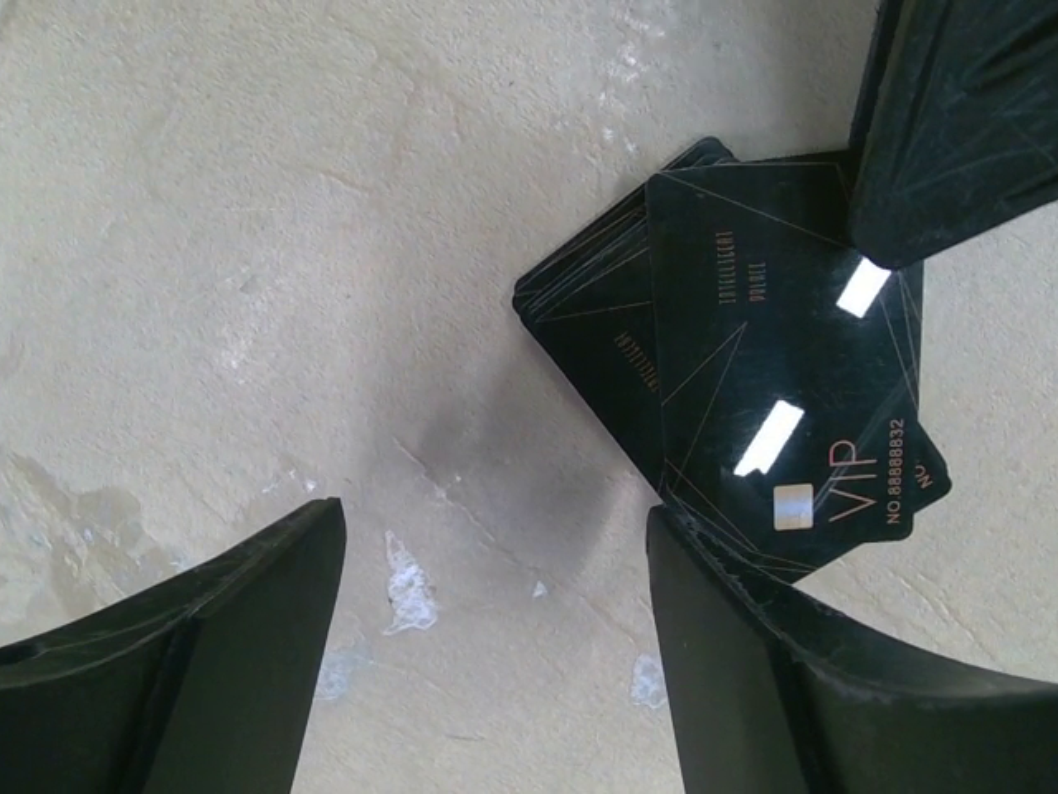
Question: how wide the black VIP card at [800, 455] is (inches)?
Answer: 2.1 in

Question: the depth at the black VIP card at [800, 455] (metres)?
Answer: 0.155 m

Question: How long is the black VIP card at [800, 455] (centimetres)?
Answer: 9.0 cm

